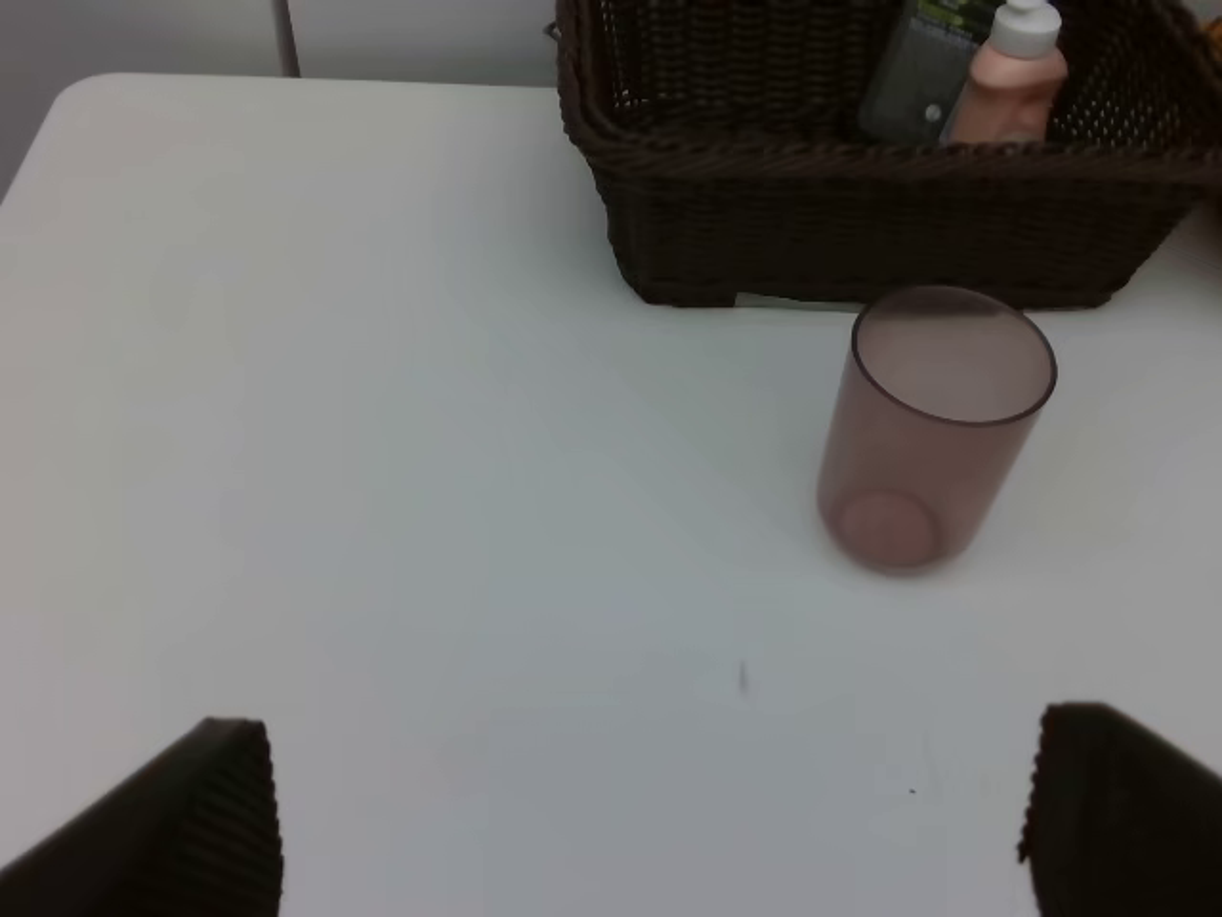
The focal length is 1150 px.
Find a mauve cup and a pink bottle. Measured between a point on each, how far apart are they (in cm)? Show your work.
Mauve cup: at (948, 383), depth ≈ 42.5 cm
Pink bottle: at (1020, 71), depth ≈ 49.2 cm
Difference in the image plane ≈ 14.4 cm
Depth difference = 49.2 − 42.5 = 6.7 cm
Distance = √(difference in the image plane² + depth difference²) = √(14.4² + 6.7²) = 15.9 cm
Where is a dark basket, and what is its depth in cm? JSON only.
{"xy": [711, 109], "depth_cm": 63.3}
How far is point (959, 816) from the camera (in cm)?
38.5
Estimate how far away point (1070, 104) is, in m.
0.61
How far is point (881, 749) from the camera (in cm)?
39.9
